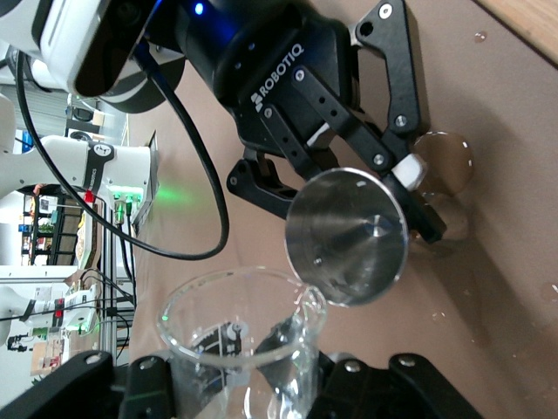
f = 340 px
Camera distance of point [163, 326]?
4.8in.
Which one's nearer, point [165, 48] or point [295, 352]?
Point [295, 352].
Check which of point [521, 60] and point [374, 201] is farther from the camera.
Point [521, 60].
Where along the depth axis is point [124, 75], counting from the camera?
8.3in.
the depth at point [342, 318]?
11.2in.
